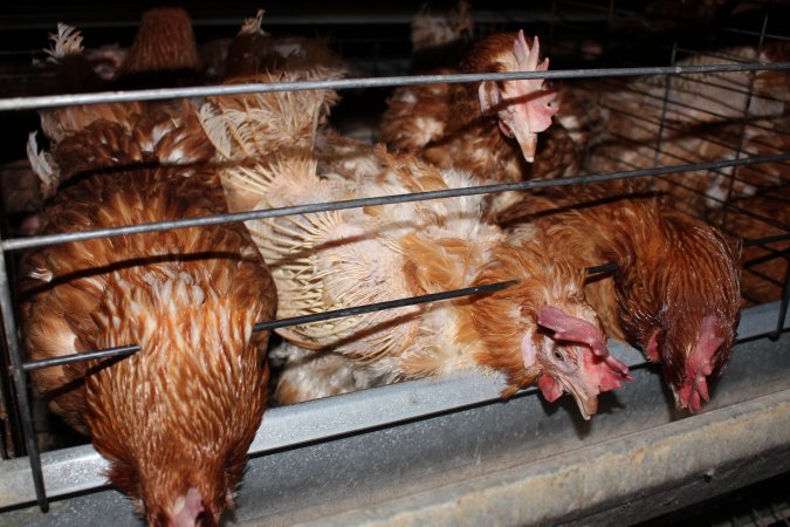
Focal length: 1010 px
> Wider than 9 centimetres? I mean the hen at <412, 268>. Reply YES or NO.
YES
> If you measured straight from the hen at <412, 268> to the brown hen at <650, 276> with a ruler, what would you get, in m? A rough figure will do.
Best guess: 0.19 metres.
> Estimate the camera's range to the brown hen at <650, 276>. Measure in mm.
That's 809 millimetres.
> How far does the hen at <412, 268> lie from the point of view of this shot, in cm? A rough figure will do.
That's 77 centimetres.
